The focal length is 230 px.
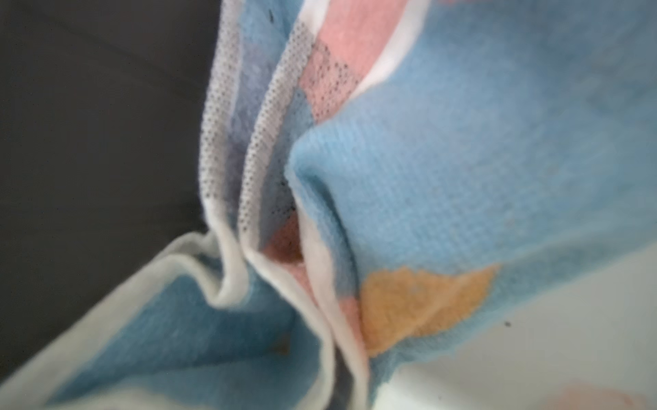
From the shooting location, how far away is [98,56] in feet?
0.18

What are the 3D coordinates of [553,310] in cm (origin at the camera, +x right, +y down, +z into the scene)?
(7.6, 2.9, 7.6)

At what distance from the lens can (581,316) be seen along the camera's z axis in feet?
0.24

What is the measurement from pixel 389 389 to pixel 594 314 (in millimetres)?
78

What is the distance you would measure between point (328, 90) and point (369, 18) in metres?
0.02

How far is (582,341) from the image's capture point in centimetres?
7.3

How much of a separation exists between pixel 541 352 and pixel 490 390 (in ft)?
0.07

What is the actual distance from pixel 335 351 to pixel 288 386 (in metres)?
0.02

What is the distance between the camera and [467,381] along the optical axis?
8.9 cm

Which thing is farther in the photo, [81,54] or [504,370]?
[504,370]

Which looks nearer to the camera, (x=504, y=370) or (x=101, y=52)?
(x=101, y=52)

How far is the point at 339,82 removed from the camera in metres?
0.07

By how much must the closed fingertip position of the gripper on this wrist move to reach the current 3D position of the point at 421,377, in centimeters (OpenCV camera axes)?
(4.1, 1.3, 0.2)

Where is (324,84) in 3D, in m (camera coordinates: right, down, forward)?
(0.000, -0.038, 0.071)

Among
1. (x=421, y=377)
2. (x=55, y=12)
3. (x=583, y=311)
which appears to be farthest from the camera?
(x=421, y=377)

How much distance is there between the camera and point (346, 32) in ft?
0.22

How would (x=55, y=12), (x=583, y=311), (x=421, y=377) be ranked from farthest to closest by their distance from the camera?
(x=421, y=377) → (x=583, y=311) → (x=55, y=12)

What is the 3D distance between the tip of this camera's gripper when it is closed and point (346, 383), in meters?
0.03

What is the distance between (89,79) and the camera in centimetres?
5.6

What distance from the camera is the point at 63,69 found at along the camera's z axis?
53mm

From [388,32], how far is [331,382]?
0.312 feet

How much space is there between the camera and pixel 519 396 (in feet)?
0.27

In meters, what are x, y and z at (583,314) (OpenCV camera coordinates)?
(0.082, 0.029, 0.072)

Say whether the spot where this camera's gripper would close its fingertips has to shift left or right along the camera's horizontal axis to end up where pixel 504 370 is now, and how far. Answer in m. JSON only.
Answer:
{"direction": "right", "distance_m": 0.065}
